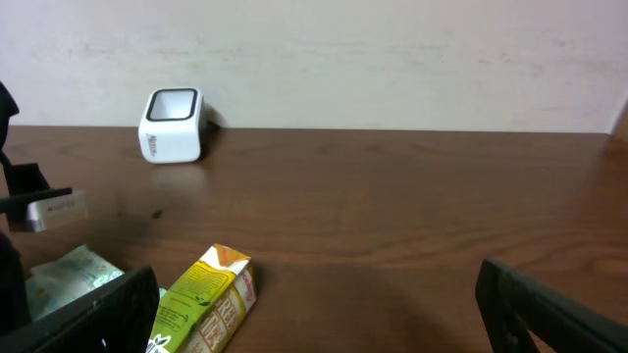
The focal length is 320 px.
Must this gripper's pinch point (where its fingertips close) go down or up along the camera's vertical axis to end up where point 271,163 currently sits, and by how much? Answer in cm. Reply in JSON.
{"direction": "up", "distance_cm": 5.3}

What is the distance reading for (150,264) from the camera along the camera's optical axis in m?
0.318

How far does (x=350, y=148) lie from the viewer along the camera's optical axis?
54.1 cm

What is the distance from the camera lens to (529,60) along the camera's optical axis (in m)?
0.541

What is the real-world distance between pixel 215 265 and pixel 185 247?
0.376 feet

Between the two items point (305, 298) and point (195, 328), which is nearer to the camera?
point (195, 328)

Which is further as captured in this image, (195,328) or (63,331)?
(195,328)

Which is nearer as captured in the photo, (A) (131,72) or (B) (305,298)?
(B) (305,298)

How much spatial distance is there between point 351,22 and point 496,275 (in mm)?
515

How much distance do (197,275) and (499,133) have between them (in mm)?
589

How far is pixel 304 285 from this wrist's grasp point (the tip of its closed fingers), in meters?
0.212

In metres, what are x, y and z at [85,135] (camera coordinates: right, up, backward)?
(-0.417, 0.073, -0.584)

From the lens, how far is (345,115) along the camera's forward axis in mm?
602

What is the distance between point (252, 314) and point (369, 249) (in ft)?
0.443

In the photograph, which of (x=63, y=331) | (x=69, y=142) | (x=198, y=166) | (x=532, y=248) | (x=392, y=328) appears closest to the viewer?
(x=63, y=331)

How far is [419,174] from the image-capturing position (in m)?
0.467

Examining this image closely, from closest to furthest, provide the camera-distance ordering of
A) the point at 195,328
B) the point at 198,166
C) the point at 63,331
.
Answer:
the point at 63,331
the point at 195,328
the point at 198,166

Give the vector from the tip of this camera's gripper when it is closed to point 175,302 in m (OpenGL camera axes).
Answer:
(-0.091, -0.050, -0.116)

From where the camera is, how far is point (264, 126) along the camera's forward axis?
0.618 m

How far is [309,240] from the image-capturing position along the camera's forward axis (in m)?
0.347

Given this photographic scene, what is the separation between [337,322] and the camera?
26.3 cm

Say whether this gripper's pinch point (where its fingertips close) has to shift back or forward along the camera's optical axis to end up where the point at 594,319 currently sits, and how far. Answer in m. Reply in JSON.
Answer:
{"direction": "back", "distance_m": 0.035}

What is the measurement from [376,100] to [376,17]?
14.0 cm

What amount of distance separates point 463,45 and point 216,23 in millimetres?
415

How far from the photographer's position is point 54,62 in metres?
0.566

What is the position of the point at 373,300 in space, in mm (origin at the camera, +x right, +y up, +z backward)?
(55, -111, -281)

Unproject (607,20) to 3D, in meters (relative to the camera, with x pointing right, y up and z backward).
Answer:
(0.475, 0.249, -0.507)
